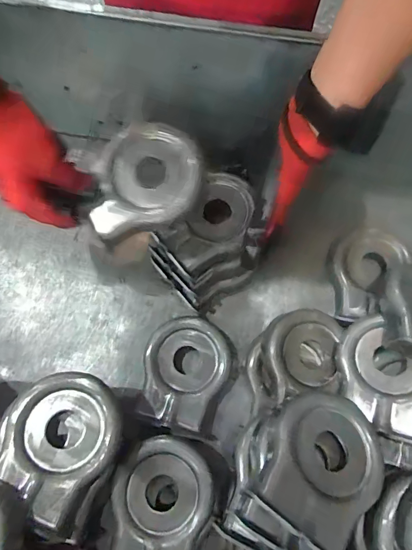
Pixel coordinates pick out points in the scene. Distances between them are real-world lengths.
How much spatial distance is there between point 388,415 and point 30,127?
0.40 m

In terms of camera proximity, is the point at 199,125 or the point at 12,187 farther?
the point at 199,125

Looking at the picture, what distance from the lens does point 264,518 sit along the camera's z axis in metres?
0.30

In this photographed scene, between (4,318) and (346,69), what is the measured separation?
1.438ft

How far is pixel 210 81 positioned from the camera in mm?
465

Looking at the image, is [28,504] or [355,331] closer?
[28,504]

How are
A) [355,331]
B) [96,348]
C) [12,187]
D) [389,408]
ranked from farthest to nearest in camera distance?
[96,348]
[355,331]
[389,408]
[12,187]

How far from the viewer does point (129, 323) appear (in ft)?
1.52

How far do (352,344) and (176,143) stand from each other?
267 millimetres

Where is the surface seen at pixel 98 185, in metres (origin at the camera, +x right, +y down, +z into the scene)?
(-0.095, -0.079, 0.342)

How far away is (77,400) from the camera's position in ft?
1.16

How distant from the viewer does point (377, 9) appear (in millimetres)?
254

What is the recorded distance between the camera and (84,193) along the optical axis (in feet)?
1.09

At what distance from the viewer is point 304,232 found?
1.596 feet

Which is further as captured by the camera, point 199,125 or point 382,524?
point 199,125

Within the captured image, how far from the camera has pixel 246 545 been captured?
0.30 metres

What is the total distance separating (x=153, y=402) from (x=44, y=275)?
0.21 metres

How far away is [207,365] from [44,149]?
10.61 inches

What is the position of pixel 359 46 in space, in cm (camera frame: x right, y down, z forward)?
(10.8, -16.0, 27.0)

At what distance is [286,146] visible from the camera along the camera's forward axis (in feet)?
1.10

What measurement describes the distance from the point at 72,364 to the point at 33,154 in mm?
247

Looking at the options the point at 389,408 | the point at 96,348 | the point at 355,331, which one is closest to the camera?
the point at 389,408

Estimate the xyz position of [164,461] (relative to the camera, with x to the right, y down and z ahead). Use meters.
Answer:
(-0.040, 0.183, 0.378)
